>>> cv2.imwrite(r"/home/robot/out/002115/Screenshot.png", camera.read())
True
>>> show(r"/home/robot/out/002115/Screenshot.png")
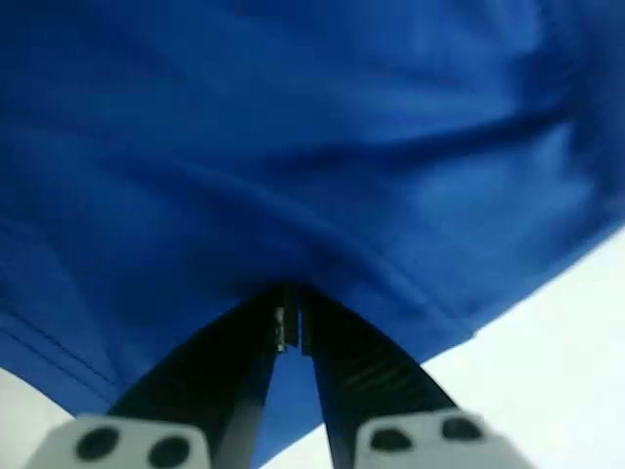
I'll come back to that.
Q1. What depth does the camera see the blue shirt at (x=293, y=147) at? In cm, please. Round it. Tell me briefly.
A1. About 12 centimetres from the camera.

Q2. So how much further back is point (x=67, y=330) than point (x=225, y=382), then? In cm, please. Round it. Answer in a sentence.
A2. My estimate is 4 centimetres.

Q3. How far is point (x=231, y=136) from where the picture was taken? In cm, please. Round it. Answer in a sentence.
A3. It's 11 centimetres away.

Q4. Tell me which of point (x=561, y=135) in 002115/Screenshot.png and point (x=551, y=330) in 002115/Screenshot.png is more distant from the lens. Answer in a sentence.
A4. Point (x=551, y=330) in 002115/Screenshot.png is farther.

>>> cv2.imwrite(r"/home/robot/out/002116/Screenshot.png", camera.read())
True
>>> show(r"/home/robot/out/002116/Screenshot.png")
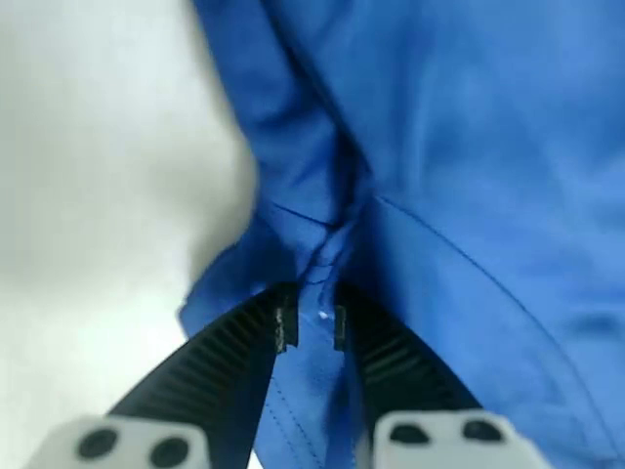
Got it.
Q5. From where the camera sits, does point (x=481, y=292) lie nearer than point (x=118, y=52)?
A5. nope

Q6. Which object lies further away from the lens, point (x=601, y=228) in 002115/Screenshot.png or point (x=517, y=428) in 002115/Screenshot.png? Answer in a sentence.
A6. Point (x=517, y=428) in 002115/Screenshot.png is the farther one.

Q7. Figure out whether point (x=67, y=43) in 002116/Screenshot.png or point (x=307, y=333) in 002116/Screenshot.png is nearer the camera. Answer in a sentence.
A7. Point (x=67, y=43) in 002116/Screenshot.png is nearer the lens.

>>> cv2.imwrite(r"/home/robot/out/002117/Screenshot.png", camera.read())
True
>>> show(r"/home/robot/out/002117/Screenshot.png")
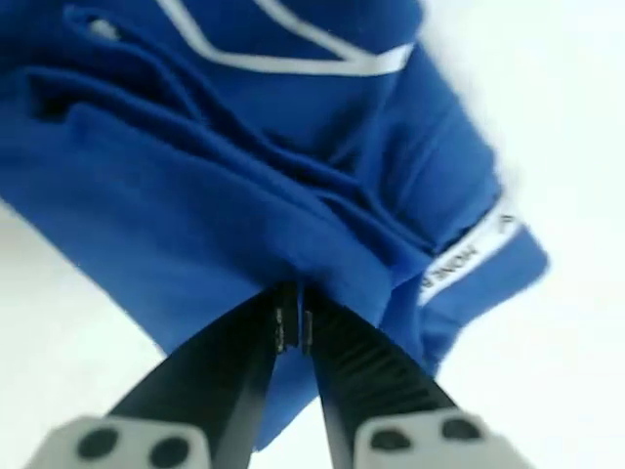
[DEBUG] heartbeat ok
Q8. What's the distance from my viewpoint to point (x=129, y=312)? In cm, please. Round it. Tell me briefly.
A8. Close to 14 centimetres.

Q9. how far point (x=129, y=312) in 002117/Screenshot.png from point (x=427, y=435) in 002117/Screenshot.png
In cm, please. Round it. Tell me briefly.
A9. ~10 centimetres

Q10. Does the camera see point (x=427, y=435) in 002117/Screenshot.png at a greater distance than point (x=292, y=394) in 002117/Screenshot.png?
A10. nope

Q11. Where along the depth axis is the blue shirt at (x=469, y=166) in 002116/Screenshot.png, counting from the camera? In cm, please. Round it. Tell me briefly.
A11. Depth: 12 centimetres.

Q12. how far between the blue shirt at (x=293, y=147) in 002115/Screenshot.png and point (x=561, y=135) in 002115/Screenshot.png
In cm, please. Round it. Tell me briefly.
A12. Somewhere around 7 centimetres.

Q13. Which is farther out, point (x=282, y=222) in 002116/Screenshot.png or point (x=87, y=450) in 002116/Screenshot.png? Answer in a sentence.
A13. Point (x=282, y=222) in 002116/Screenshot.png is deeper.

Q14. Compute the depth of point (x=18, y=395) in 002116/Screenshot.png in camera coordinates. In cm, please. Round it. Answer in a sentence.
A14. That's 13 centimetres.

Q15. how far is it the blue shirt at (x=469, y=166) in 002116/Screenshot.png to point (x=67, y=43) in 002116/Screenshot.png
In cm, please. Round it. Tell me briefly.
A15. 10 centimetres

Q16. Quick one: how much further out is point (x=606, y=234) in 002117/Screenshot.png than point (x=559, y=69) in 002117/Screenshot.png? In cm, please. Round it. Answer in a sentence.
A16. Point (x=606, y=234) in 002117/Screenshot.png is 2 centimetres farther back.

